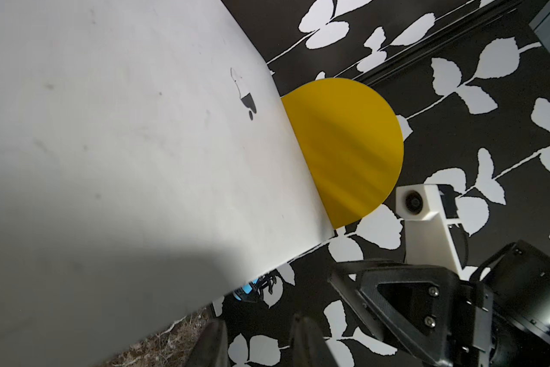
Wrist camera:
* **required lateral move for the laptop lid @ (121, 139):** left
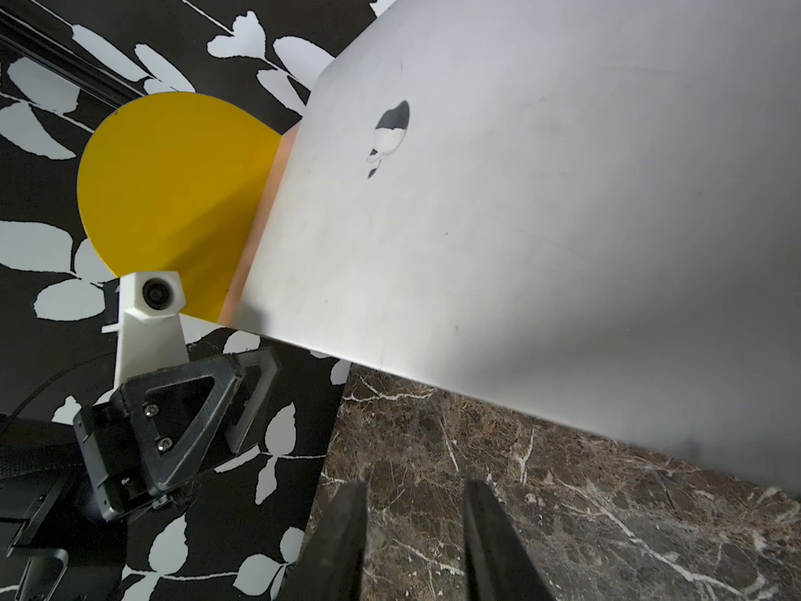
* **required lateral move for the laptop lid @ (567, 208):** right
